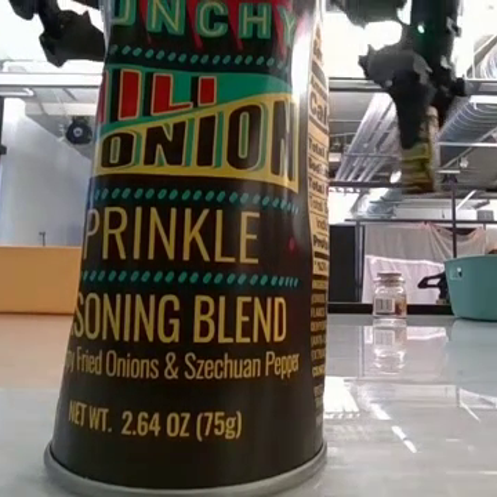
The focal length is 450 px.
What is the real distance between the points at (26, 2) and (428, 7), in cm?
41.9
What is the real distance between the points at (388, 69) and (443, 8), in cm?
10.9
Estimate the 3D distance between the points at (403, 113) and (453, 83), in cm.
10.9
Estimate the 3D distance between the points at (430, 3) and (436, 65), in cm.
6.9
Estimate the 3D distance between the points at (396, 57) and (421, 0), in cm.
10.0
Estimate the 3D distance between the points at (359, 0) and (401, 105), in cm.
13.9
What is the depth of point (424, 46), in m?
0.52
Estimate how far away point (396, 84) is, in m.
0.52
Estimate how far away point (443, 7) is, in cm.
50.8
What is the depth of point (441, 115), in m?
0.57
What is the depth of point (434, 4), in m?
0.51
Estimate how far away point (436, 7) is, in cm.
50.8
